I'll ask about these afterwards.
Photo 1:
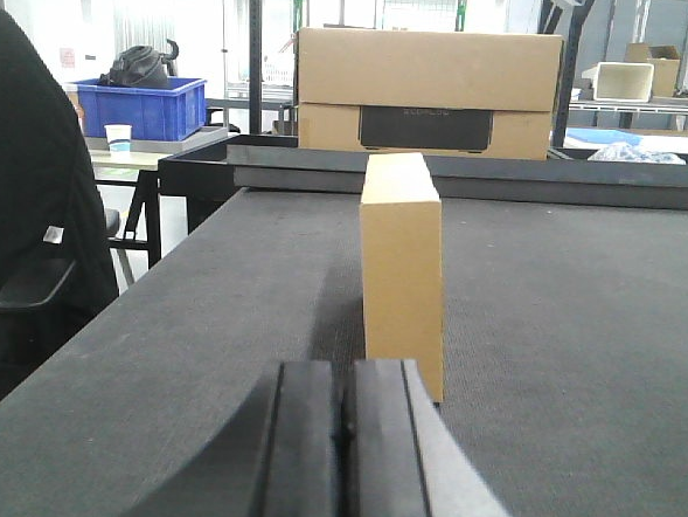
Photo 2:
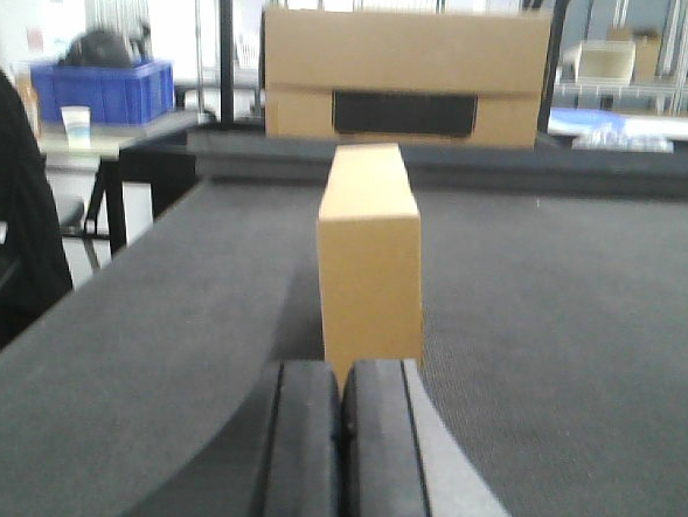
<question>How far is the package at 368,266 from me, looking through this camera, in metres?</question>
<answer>The camera is separated from the package at 368,266 by 0.307 meters.</answer>
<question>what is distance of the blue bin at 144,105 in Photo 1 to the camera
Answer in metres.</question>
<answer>The camera sees the blue bin at 144,105 in Photo 1 at a depth of 1.852 meters.</answer>
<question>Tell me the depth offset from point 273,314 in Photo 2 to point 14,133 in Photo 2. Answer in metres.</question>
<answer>The difference in camera distance, point 14,133 in Photo 2 minus point 273,314 in Photo 2, is 0.511 meters.</answer>
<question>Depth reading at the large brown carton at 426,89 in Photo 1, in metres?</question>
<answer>From the lens, the large brown carton at 426,89 in Photo 1 is about 1.020 meters away.</answer>
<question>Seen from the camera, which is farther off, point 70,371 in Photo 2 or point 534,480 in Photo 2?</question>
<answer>Of point 70,371 in Photo 2 and point 534,480 in Photo 2, the one with the larger depth is point 70,371 in Photo 2.</answer>
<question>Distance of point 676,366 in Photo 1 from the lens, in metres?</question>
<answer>The distance between the lens and point 676,366 in Photo 1 is 0.489 meters.</answer>
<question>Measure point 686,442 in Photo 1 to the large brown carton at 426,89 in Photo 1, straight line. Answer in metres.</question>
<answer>Taking depth into account, point 686,442 in Photo 1 and the large brown carton at 426,89 in Photo 1 are 0.760 meters apart.</answer>
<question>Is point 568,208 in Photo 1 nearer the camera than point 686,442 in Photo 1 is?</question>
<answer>No.</answer>
